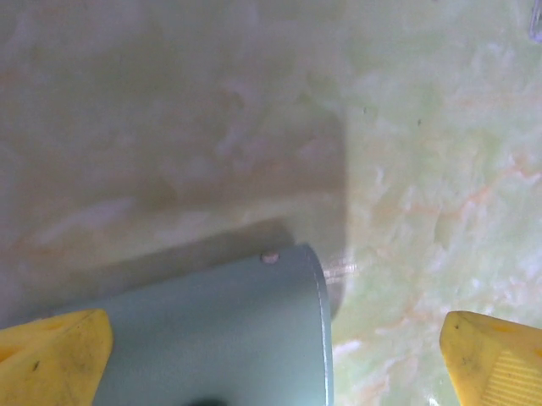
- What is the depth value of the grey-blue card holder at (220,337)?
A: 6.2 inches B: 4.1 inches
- B
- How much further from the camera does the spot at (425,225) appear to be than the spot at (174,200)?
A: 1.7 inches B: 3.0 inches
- A
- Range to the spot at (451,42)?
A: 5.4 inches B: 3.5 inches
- A
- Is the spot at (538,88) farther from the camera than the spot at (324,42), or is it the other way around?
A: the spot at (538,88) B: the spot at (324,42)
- A
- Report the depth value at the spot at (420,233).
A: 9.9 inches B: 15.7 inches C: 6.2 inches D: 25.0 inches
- C
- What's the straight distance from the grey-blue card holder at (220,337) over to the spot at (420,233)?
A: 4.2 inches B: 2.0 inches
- A
